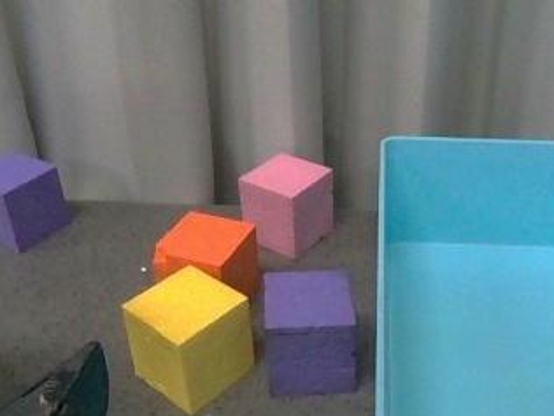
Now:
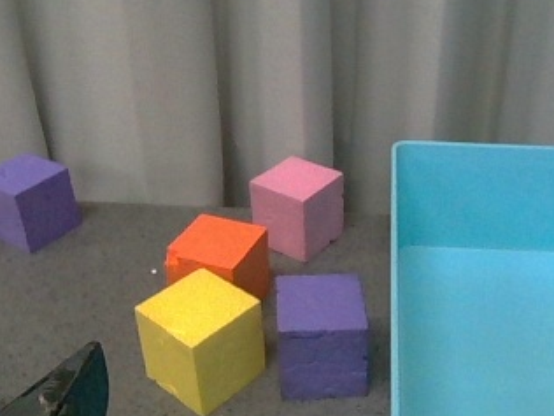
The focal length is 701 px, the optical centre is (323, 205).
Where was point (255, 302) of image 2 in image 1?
[242, 299]
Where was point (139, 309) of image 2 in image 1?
[126, 307]
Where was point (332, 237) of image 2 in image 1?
[322, 234]
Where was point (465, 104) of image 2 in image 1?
[455, 99]
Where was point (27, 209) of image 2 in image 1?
[15, 208]
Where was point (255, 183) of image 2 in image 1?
[244, 180]
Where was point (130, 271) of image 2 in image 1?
[119, 269]
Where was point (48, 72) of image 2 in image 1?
[36, 71]
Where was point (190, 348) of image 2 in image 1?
[177, 346]
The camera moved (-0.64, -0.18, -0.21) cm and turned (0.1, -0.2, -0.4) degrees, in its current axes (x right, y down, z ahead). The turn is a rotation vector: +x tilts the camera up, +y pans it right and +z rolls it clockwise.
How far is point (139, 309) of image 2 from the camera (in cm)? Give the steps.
Match in image 1: (126, 307)
Lens distortion: small
Corrected for the turn = (126, 307) rotated by (-0.1, 0.2, 0.4) degrees = (128, 307)
Shift in x = 128 - 139 = -11 px
Pixels from centre = 128 - 323 = -195 px
Depth = (focal length * move right - pixels from centre * move ahead) / shift = (701 * (-0.64) - (-195) * (-0.21)) / (-11) = (-448.64 - 40.95) / (-11) = -489.59 / (-11) = 44.5 cm
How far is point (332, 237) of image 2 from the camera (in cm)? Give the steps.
Match in image 1: (322, 234)
Lens distortion: small
Corrected for the turn = (322, 234) rotated by (-0.1, 0.2, 0.4) degrees = (324, 235)
Shift in x = 324 - 332 = -8 px, too small to triangulate
Estimated depth: about 63.8 cm
